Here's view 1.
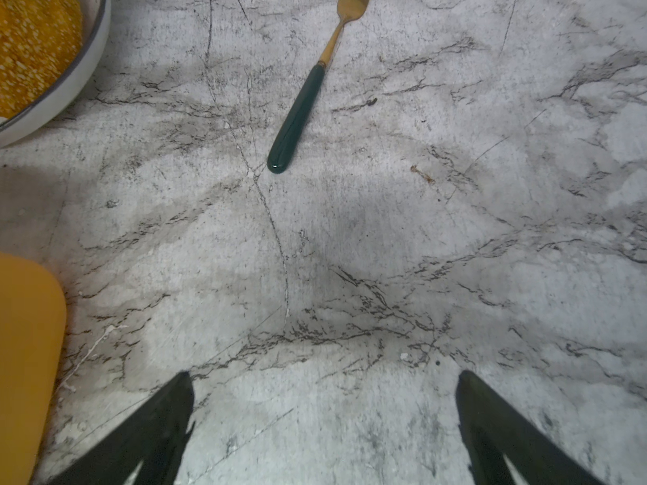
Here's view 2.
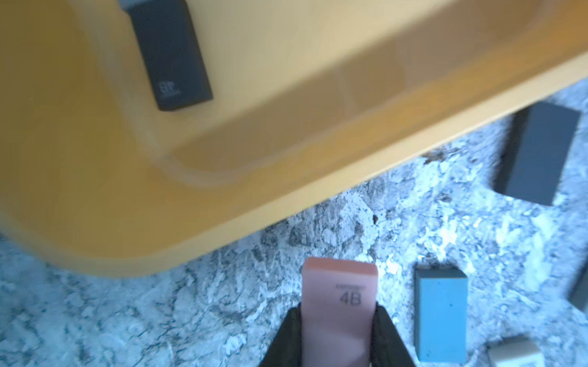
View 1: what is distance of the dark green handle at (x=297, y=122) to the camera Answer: Roughly 19.0 cm from the viewpoint.
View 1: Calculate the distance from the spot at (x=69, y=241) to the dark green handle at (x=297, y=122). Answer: They're about 17.3 cm apart.
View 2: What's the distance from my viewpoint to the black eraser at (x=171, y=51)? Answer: It's roughly 12.6 cm from the lens.
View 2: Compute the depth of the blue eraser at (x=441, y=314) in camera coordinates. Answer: Approximately 12.7 cm.
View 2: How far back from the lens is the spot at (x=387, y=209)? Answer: The spot at (x=387, y=209) sits about 13.3 cm away.
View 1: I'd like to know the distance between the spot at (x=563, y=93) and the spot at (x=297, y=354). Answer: Somewhere around 25.9 cm.
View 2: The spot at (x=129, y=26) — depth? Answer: Close to 13.6 cm.
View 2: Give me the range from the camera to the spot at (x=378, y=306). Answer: Its depth is about 8.8 cm.
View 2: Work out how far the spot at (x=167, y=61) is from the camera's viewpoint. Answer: The camera is 12.8 cm from the spot at (x=167, y=61).
